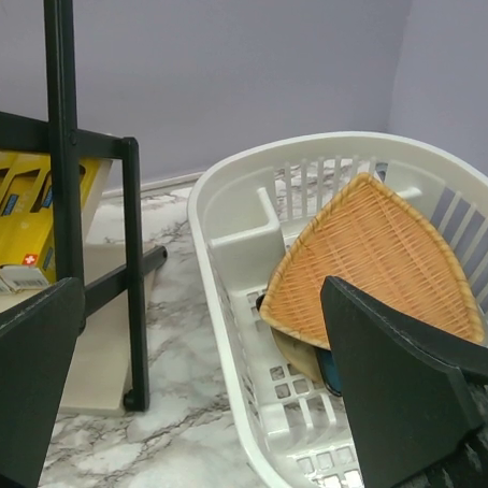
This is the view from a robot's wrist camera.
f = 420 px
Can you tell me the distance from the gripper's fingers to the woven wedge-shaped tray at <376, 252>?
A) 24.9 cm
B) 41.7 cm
B
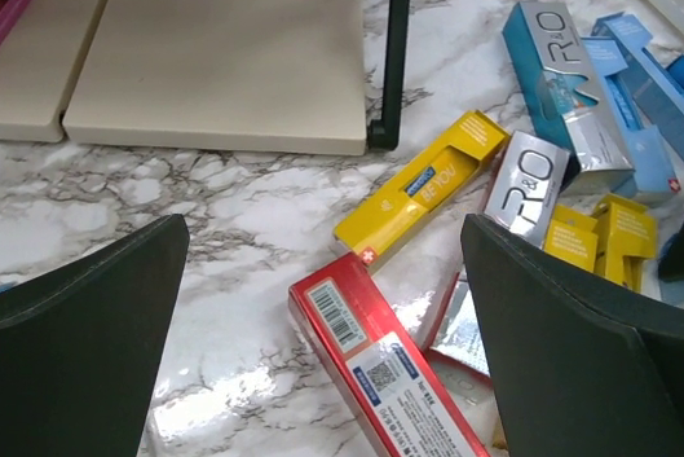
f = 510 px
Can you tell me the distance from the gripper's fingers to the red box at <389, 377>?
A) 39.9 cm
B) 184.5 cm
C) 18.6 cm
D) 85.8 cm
C
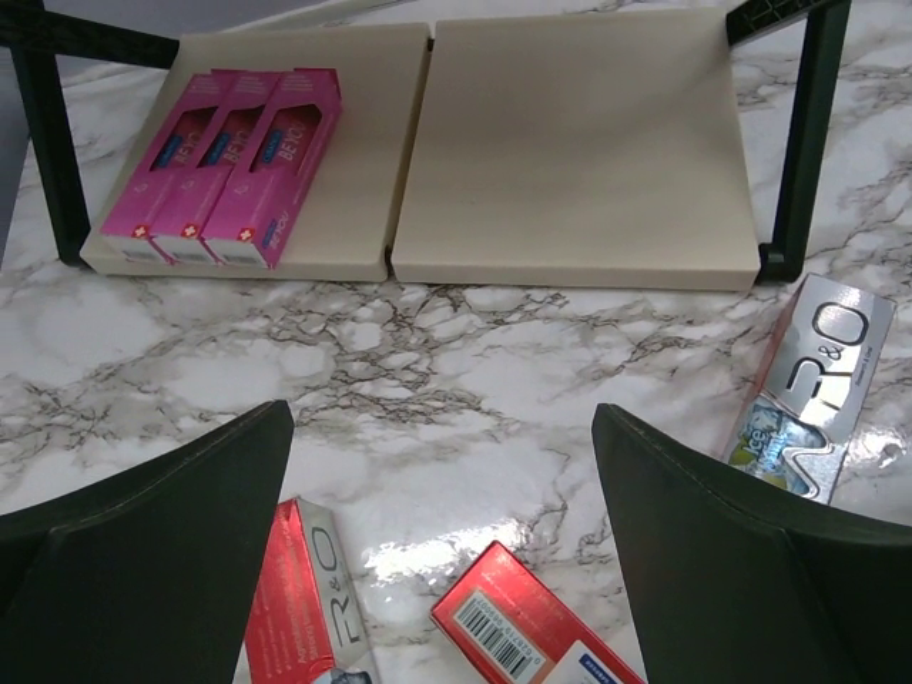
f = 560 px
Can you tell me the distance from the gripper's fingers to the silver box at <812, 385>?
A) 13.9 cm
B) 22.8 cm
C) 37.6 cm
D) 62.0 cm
B
